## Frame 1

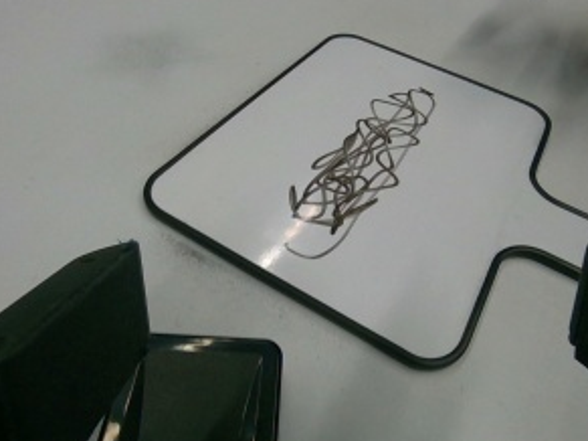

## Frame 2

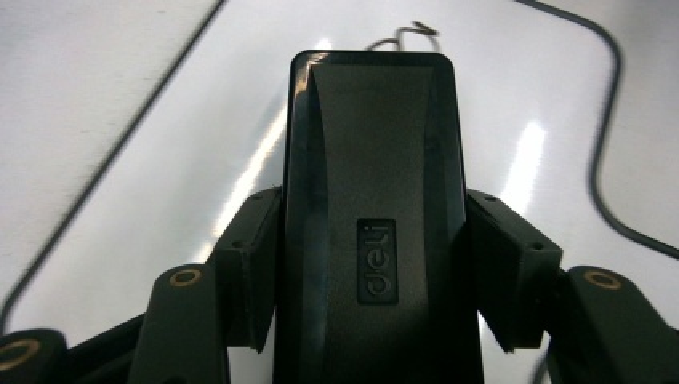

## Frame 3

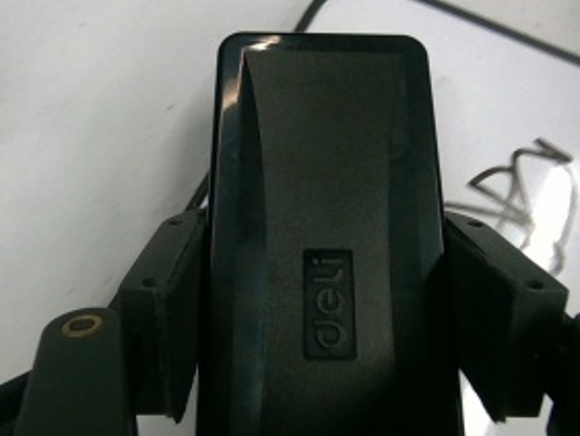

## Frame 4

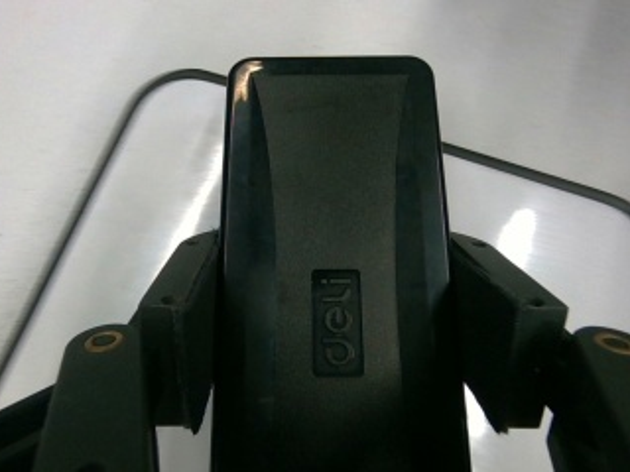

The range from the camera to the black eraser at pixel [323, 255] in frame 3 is 8.1cm.
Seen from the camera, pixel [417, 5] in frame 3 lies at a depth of 14.3cm.
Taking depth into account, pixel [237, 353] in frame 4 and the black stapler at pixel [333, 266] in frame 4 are 2.4cm apart.
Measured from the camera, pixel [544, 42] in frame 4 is 14.1cm away.
